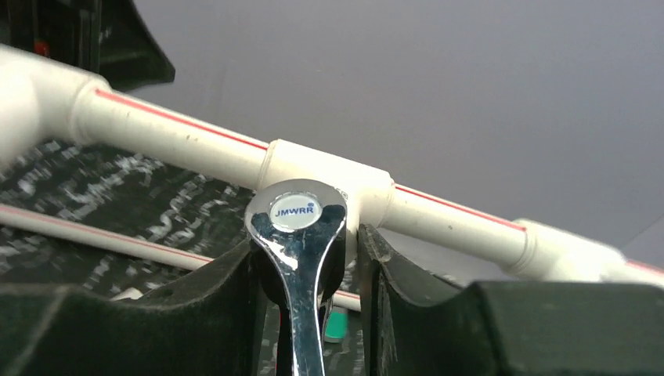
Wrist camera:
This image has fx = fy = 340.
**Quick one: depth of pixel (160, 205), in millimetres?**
608 millimetres

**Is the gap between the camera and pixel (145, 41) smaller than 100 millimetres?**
no

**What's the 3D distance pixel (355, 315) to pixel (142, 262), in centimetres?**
34.7 centimetres

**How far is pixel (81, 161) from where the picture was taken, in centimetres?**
62.3 centimetres

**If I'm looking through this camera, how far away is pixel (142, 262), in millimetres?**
515 millimetres

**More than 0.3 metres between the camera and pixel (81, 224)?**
yes

